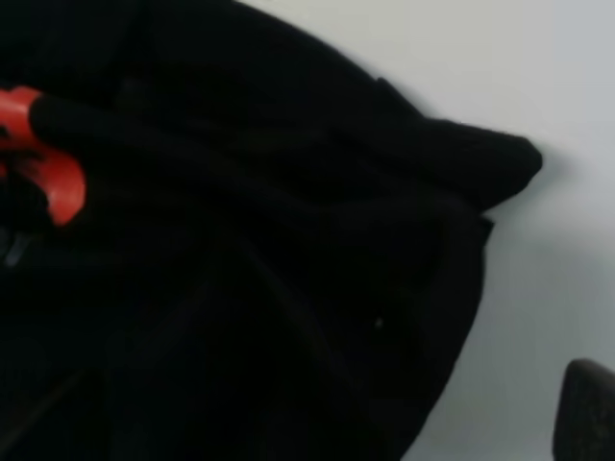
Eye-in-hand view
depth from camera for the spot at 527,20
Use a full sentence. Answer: The camera's distance to the spot at 527,20 comes out to 203 mm.
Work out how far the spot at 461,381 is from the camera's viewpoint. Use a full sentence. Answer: The camera's distance to the spot at 461,381 comes out to 208 mm.
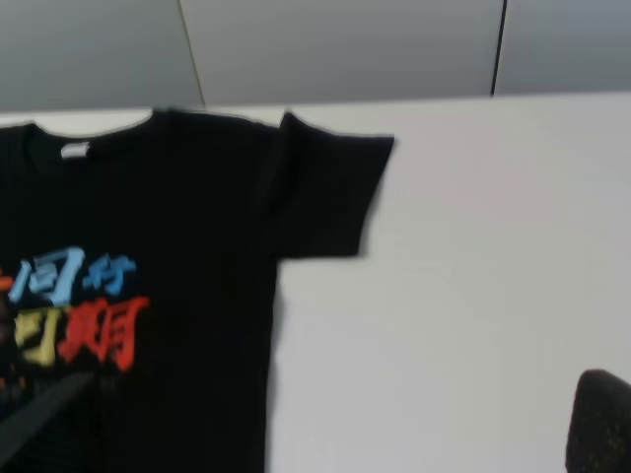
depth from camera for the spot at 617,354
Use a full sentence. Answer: The camera's distance to the spot at 617,354 comes out to 426 mm.
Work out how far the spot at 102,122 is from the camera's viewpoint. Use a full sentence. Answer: The camera's distance to the spot at 102,122 comes out to 695 mm.
